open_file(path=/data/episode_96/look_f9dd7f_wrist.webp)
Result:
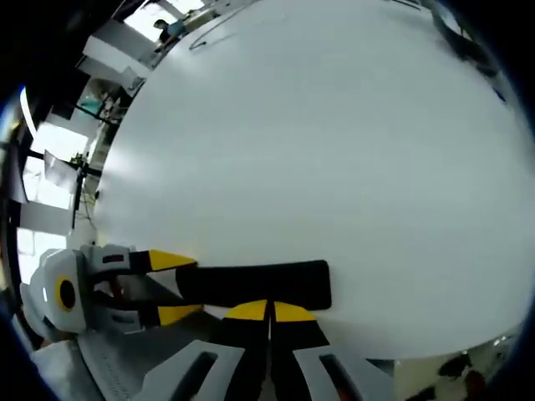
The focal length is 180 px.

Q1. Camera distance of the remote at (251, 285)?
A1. 13.4 cm

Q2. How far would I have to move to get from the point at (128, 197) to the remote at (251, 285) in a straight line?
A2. 32.9 cm

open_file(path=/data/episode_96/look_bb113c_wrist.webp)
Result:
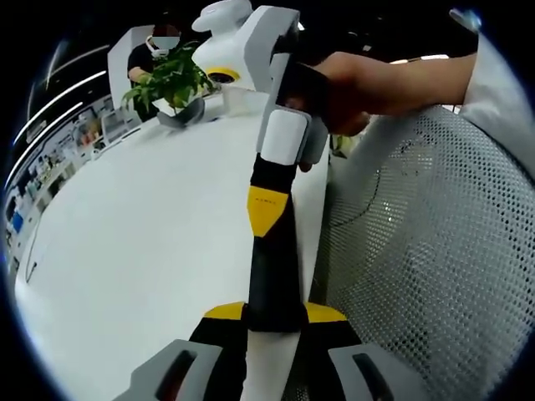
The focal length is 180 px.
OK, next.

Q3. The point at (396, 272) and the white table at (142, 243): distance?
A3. 25.4 cm

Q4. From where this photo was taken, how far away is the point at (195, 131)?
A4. 42.5 cm

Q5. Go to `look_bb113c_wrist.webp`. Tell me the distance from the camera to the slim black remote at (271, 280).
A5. 12.5 cm

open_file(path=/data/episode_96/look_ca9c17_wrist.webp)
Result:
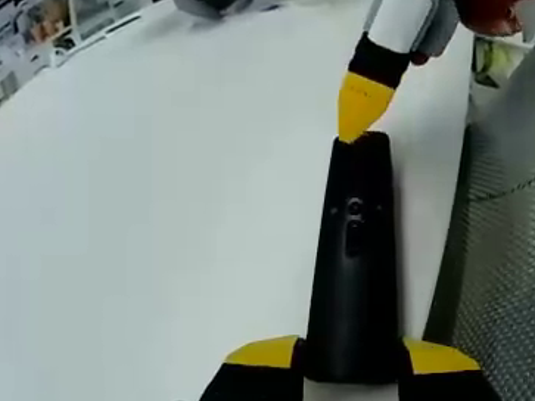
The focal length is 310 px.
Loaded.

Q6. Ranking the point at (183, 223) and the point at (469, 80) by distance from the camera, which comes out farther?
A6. the point at (469, 80)

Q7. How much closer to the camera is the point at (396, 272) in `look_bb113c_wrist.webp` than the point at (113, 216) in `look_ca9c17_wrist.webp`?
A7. 11.7 cm

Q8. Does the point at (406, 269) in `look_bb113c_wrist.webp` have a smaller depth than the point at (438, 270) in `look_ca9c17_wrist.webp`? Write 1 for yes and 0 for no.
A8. 1

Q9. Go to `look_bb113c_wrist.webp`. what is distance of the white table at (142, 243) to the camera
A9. 16.4 cm

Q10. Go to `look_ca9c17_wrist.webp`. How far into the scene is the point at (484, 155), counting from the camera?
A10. 16.9 cm

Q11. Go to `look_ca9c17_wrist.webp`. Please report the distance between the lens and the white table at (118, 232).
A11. 20.4 cm

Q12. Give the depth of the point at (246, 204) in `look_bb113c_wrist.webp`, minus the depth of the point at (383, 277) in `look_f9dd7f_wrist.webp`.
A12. 10.2 cm

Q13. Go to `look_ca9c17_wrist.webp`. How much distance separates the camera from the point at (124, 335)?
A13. 15.2 cm

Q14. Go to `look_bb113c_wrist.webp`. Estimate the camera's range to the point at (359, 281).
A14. 12.9 cm

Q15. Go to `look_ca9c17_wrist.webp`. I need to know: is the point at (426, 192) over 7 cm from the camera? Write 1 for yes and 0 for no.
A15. 1

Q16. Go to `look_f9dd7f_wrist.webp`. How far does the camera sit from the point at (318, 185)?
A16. 13.7 cm

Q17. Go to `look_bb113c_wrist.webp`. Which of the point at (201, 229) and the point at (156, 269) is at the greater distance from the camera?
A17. the point at (201, 229)

